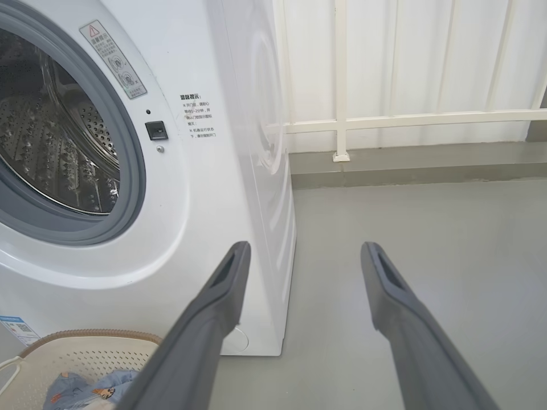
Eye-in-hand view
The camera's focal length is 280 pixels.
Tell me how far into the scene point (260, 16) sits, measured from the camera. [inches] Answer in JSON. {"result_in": 16.7}
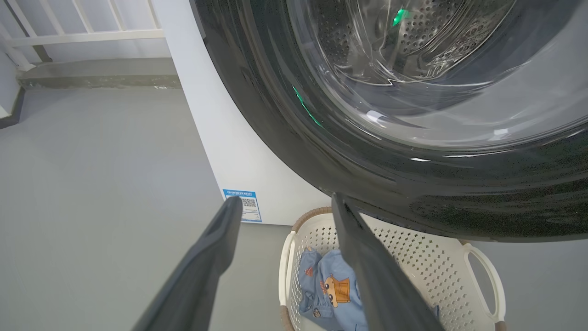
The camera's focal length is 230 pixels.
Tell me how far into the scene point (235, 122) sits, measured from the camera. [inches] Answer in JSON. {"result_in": 12.7}
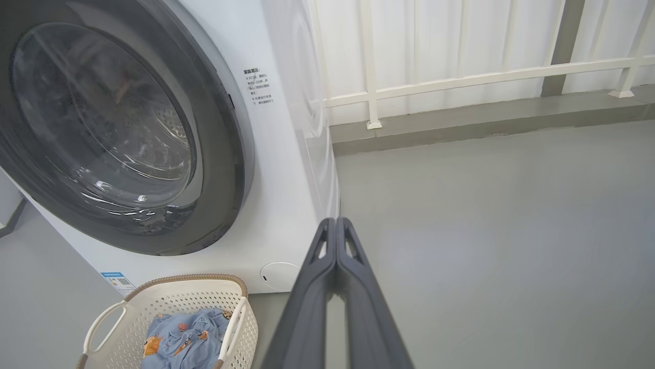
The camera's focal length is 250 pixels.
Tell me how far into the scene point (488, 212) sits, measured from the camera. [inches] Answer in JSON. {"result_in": 27.8}
